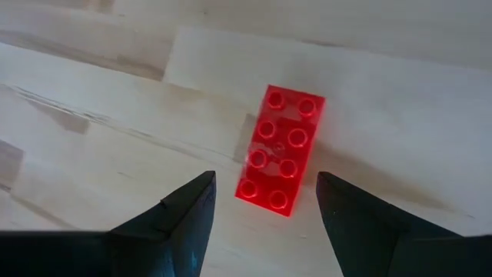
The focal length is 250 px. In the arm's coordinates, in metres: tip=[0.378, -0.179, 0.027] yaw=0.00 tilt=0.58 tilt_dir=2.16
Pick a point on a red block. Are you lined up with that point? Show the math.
Red block: pixel (280, 150)
Where the gripper would land: (279, 182)
Offset right in the picture ≈ 0.002 m
Offset up in the picture ≈ 0.016 m
Picture right, in the arm's axes = (cos(yaw), sin(yaw)) = (cos(0.00), sin(0.00)) = (1.000, 0.000)
Picture up, in the arm's axes = (-sin(yaw), cos(yaw)) = (0.000, 1.000)
Move = offset right × picture right + offset up × picture up = 0.002 × (1.000, 0.000) + 0.016 × (0.000, 1.000) = (0.002, 0.016) m
Goal = tip + move = (0.378, -0.179) + (0.002, 0.016) = (0.380, -0.163) m
Length of the move = √(0.002² + 0.016²) = 0.016 m
Lined up (within 0.02 m)? 0.016 < 0.02, so yes
